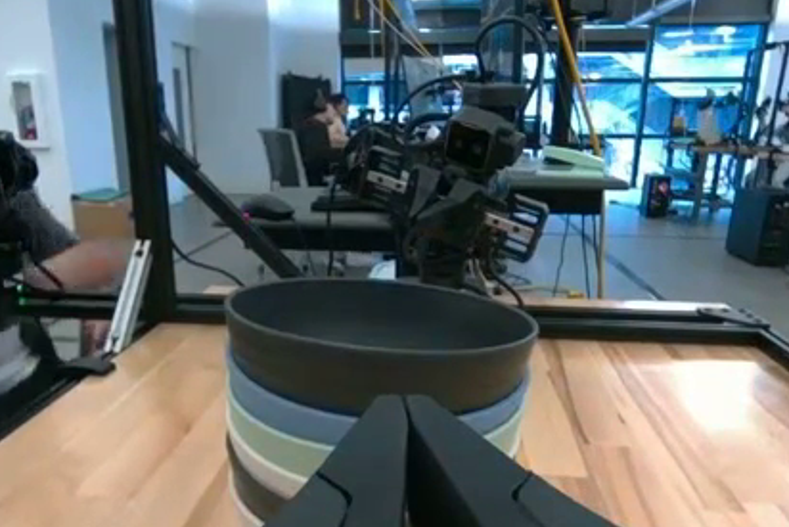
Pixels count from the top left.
Input: How deep is the top black bowl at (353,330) relative to the fingertips, in the gripper's pointing direction? Report lengths in m. Reply in plain English.
Output: The remaining forward travel before the fingers are even with the top black bowl is 0.25 meters.
Input: Gripper needs to go left or right to reach the top black bowl? Reply in plain English.
Output: Aligning the TCP with the top black bowl requires a shift to the left.
